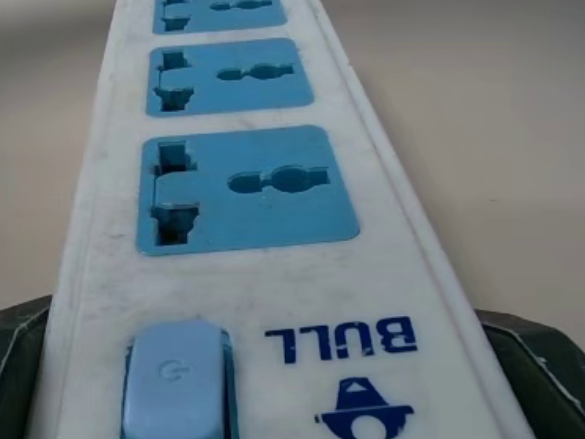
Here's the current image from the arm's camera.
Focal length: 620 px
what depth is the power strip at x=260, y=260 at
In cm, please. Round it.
About 8 cm.
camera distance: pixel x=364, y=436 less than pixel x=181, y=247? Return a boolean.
True
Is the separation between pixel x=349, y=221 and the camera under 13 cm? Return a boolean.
True
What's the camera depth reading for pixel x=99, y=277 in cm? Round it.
About 8 cm.
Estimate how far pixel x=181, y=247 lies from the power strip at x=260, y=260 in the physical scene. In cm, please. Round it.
About 1 cm.
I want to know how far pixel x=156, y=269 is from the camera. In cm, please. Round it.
About 8 cm.
